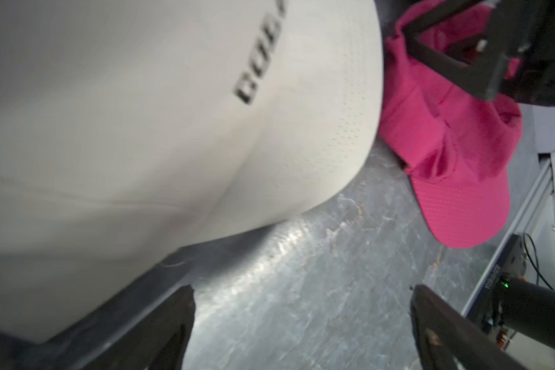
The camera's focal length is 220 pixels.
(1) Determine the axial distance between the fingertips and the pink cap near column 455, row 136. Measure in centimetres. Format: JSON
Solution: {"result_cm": 14.0}
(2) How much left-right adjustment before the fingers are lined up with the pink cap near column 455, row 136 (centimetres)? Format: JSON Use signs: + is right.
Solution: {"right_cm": 15.0}
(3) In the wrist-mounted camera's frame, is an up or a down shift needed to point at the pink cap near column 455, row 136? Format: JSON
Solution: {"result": "up"}
